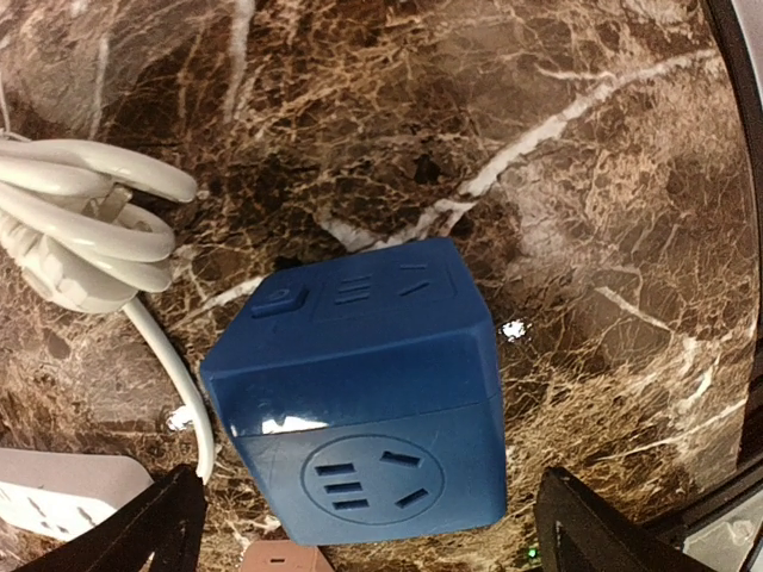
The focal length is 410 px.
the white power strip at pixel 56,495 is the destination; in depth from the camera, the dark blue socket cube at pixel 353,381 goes farther
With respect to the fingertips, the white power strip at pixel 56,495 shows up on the left side of the frame.
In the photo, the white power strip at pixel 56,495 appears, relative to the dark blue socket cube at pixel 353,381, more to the left.
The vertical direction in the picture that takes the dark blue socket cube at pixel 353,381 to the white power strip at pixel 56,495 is down.
